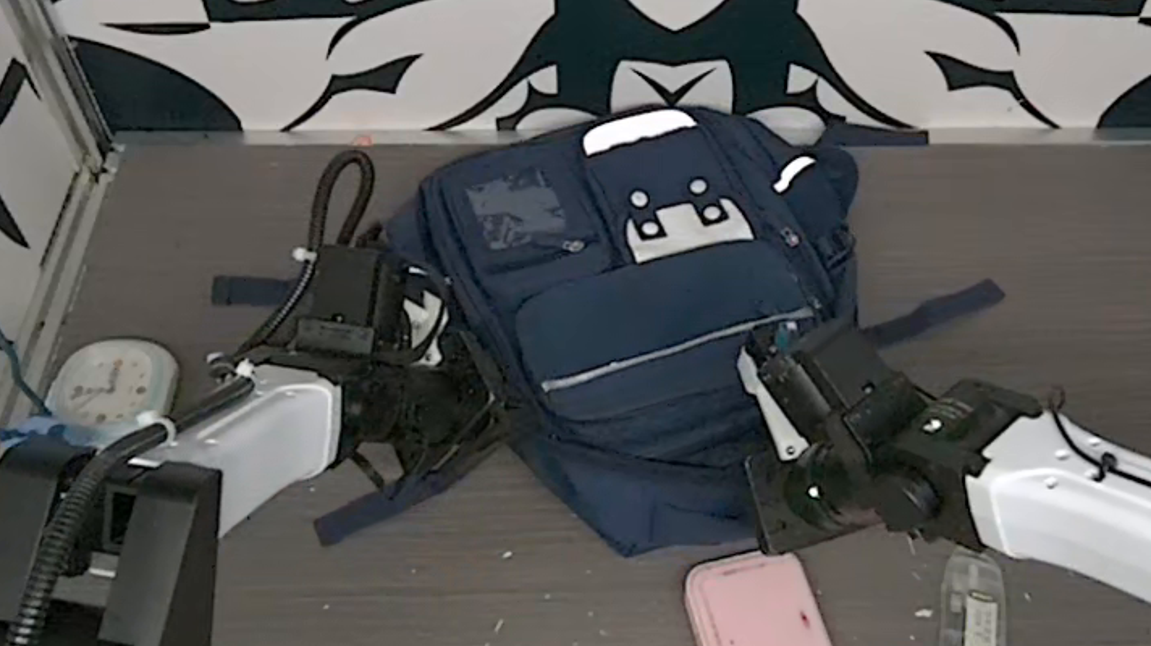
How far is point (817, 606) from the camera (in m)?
0.906
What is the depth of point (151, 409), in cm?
99.5
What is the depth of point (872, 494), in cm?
66.0
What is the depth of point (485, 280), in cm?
106.0
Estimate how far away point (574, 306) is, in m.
1.032
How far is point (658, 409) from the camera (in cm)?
94.5
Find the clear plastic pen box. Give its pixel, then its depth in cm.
(970, 587), 92.8 cm
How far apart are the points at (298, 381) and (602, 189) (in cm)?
50.5
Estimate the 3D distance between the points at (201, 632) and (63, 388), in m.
0.566
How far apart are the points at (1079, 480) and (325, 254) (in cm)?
47.1
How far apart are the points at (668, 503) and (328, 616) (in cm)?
27.1
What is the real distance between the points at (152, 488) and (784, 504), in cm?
42.2
